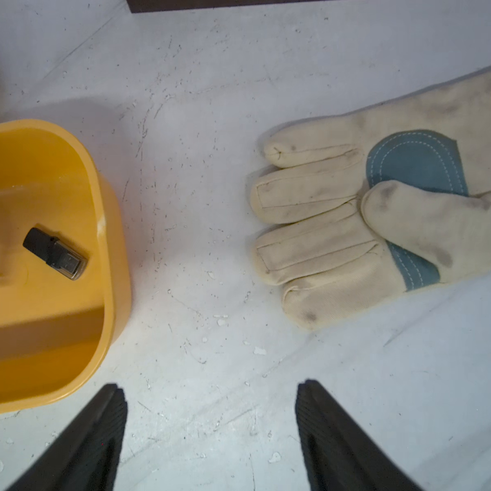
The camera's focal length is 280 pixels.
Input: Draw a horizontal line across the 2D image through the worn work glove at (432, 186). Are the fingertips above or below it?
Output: Below
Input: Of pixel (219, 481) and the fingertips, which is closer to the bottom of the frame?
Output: Pixel (219, 481)
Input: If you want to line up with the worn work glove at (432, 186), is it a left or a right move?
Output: Right
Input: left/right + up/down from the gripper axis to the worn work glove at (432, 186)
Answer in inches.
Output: Right: 6.7 in; up: 1.1 in
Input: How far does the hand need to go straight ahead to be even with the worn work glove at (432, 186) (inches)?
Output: 5.7 in
